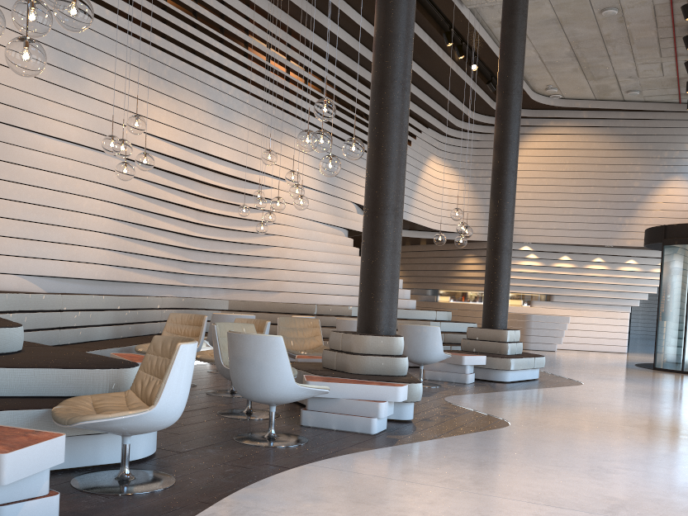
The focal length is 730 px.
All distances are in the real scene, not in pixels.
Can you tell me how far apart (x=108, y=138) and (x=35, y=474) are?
12.7 feet

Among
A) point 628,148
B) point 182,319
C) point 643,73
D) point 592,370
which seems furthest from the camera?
point 628,148

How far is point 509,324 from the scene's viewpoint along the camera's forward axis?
18.7m

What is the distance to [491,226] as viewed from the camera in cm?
1082

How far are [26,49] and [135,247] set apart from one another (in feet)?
20.0

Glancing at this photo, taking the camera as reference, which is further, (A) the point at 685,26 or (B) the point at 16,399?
(A) the point at 685,26

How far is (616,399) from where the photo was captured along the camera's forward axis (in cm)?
865

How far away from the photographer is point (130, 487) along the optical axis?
359cm

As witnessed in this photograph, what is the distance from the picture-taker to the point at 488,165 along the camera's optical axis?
18753 millimetres

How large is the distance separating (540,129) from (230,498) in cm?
1647

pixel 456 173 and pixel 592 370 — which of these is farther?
pixel 456 173

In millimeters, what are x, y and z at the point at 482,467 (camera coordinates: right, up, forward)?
(881, -1330, 4516)

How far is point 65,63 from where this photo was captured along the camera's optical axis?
785 cm

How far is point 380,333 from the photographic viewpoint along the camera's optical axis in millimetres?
6690

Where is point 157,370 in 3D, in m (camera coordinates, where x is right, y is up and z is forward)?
(-1.04, -0.63, 4.04)

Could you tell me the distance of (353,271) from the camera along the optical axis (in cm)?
1272

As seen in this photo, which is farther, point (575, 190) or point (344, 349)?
point (575, 190)

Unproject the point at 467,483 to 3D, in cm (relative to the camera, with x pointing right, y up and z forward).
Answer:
(71, -130, 409)

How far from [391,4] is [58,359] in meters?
4.38

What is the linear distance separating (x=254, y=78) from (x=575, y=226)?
10191mm

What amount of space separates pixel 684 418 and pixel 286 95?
7568 mm

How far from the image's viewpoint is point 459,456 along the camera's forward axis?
483cm

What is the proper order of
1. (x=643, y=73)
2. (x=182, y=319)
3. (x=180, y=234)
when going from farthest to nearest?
(x=643, y=73) → (x=180, y=234) → (x=182, y=319)
